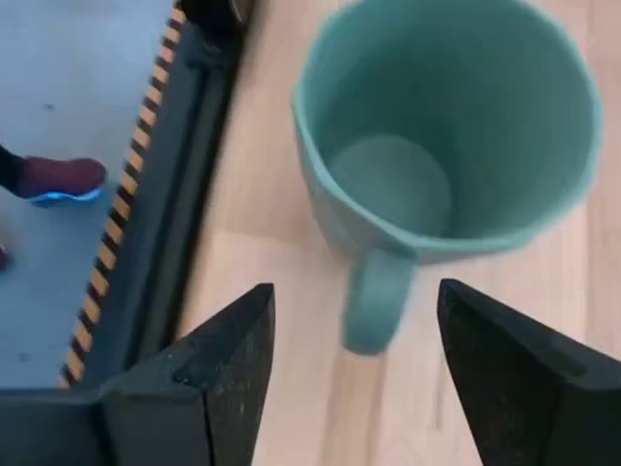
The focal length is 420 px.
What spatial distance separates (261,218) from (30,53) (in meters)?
1.336

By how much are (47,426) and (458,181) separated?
0.627 feet

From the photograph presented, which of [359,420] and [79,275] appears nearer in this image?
[359,420]

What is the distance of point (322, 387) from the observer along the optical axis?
0.193m

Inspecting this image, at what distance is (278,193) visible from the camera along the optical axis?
21.4 cm

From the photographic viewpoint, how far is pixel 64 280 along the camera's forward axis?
104.9 cm

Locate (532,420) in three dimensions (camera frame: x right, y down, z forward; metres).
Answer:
(0.035, 0.030, 0.066)

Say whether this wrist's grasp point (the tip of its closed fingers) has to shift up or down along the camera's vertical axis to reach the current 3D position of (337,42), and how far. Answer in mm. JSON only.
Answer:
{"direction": "up", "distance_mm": 78}

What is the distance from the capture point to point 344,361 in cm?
19.5

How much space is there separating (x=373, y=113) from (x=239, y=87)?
0.270 feet

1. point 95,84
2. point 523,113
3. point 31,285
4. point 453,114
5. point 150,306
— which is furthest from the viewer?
point 95,84

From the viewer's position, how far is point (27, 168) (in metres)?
0.913

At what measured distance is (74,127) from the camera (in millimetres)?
1137

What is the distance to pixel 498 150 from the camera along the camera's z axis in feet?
0.537

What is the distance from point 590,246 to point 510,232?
0.130m

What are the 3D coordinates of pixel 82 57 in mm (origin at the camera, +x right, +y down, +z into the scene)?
(-647, -497, 1182)

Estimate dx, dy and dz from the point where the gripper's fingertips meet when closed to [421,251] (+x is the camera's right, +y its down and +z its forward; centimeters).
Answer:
(1.8, -1.3, 0.5)

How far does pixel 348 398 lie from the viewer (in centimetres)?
19.2

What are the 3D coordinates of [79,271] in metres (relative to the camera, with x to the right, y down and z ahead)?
(-0.581, 0.096, 1.055)

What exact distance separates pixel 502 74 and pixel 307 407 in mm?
159

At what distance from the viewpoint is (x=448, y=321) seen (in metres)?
0.098

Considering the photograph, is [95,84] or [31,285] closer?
[31,285]

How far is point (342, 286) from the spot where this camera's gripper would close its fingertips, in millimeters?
95

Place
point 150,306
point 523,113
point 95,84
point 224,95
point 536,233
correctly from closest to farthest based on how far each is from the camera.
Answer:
point 536,233, point 523,113, point 150,306, point 224,95, point 95,84

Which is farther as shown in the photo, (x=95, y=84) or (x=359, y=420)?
(x=95, y=84)

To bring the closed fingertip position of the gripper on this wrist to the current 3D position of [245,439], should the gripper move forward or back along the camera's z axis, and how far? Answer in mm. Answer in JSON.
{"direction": "back", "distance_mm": 32}

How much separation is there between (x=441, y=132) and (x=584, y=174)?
0.279 feet
